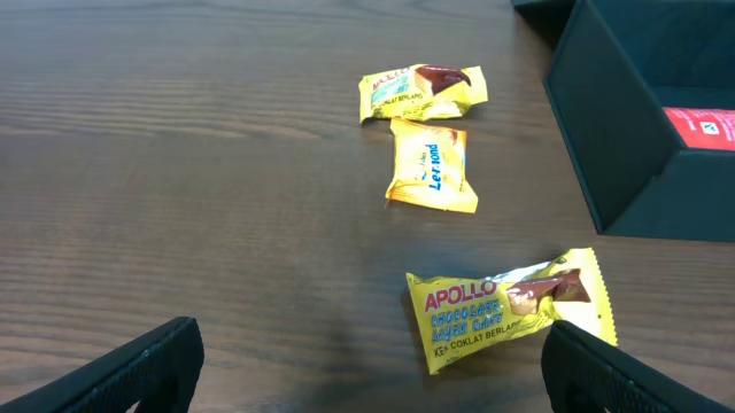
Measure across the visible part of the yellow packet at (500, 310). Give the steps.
Physical span ≈ 9.7 cm
Edges: (418, 324), (607, 293)
Span in the image = √((607 − 418)² + (324 − 293)²) = 192 px
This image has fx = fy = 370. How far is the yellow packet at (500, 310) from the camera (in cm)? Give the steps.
Distance from the camera = focal length × physical span ÷ span in the image = 370 × 9.7 ÷ 192 = 18.7 cm
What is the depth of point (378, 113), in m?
0.30
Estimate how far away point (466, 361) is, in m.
0.20
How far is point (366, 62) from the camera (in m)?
0.38
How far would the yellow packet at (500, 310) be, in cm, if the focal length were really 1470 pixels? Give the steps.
Distance from the camera = focal length × physical span ÷ span in the image = 1470 × 9.7 ÷ 192 = 74.3 cm
